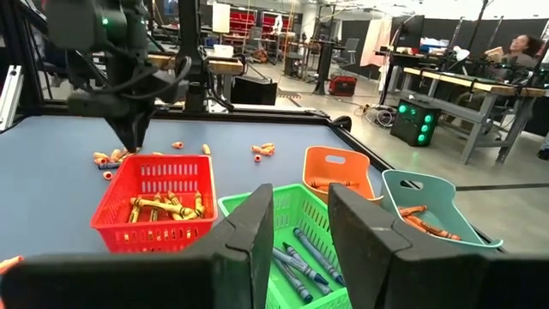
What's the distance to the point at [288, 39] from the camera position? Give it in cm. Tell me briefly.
Looking through the camera, the point at [288, 39] is about 492.2cm away.
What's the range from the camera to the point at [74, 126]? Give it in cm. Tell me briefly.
The point at [74, 126] lies at roughly 60.2cm from the camera.
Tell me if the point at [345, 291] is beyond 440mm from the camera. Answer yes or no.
No
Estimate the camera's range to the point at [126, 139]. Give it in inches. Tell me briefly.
Relative to the camera, the point at [126, 139] sits at a depth of 16.4in.
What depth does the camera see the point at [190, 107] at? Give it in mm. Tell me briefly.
Measured from the camera, the point at [190, 107] is 713mm away.
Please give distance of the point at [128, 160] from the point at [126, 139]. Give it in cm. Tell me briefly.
A string stretched from the point at [128, 160] to the point at [126, 139] would measure 7.1cm.
